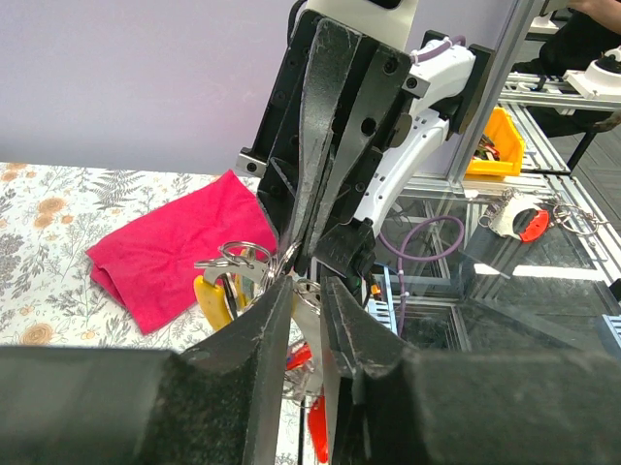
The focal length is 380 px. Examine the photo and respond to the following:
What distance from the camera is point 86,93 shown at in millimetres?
702

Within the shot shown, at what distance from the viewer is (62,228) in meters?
0.649

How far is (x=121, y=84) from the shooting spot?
0.689 m

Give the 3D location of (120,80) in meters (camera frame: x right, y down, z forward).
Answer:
(-0.352, -0.288, 0.685)

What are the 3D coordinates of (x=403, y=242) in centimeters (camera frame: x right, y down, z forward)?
(16.1, 0.9, 67.6)

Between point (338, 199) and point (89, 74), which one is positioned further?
point (89, 74)

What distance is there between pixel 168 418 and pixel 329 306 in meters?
0.078

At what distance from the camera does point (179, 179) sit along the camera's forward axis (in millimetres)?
758

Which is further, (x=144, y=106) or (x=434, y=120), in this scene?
(x=144, y=106)

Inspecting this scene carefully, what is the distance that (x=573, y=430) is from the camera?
3.0cm

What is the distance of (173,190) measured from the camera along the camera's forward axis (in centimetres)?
73.3

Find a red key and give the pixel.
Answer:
(316, 426)

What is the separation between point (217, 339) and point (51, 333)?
560 mm

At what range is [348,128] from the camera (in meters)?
0.181

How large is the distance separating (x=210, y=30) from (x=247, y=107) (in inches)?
5.64

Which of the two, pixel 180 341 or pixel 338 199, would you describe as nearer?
pixel 338 199

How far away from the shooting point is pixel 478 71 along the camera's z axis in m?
0.473

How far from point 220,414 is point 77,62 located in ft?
2.652

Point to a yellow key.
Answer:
(210, 300)
